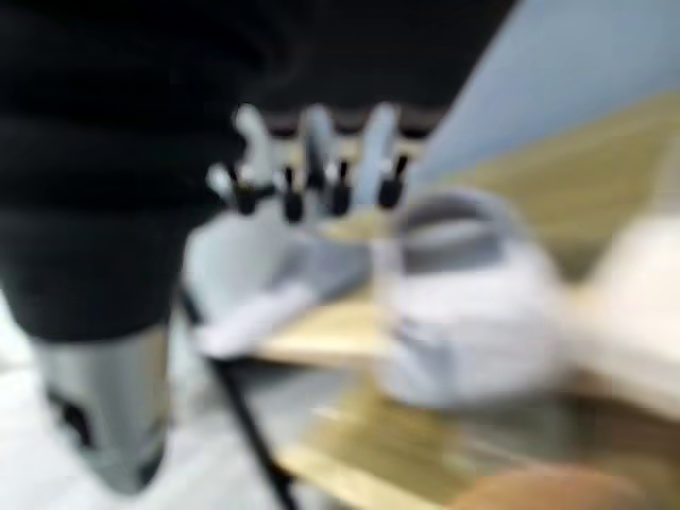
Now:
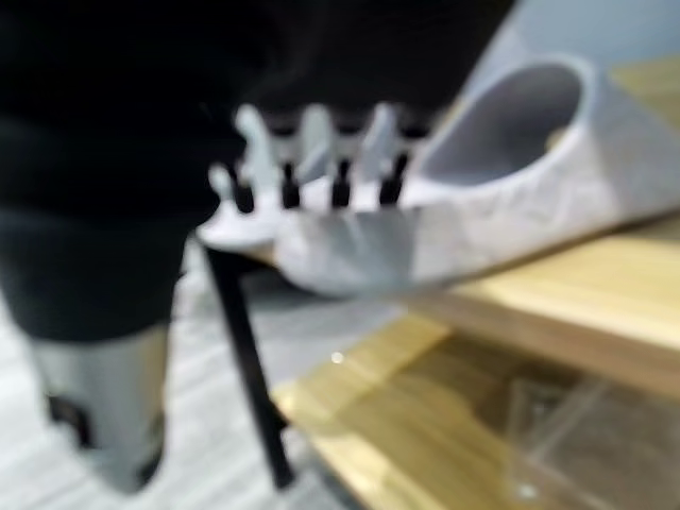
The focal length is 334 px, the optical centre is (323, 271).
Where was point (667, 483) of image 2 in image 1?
[560, 428]
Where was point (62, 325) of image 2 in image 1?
on the gripper
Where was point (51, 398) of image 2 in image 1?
on the gripper
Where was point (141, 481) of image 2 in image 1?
on the gripper
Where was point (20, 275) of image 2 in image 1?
on the gripper
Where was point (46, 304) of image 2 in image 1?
on the gripper
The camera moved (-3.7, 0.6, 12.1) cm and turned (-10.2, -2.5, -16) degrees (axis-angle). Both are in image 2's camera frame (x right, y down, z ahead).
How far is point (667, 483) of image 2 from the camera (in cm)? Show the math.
Same point in image 1: (560, 428)
Lens distortion: too large to triangulate
Estimated depth ≈ 22.7 cm
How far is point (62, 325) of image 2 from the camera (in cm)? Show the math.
Same point in image 1: it moves with the camera, so can't triangulate
Estimated depth ≈ 6.6 cm
